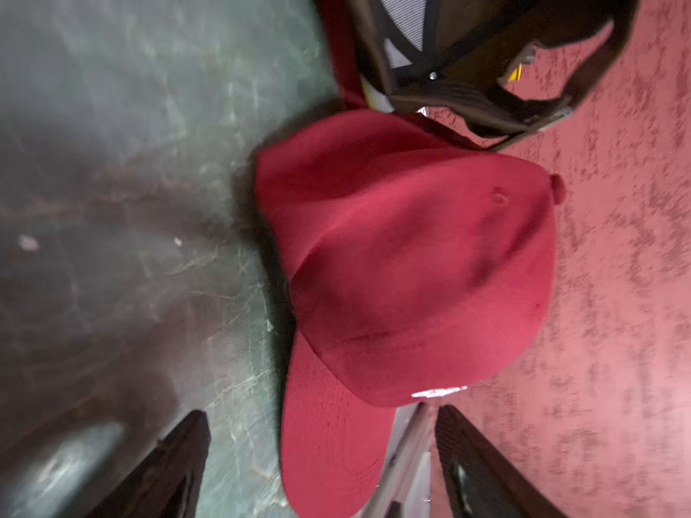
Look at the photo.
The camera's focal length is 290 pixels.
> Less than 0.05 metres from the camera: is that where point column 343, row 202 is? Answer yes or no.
no
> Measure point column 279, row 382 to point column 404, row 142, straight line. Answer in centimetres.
13.2 centimetres
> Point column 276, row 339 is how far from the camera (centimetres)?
14.8 centimetres
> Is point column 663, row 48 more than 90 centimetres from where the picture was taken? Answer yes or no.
no
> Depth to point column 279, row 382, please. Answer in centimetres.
15.0 centimetres
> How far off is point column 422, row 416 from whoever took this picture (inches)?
19.6 inches
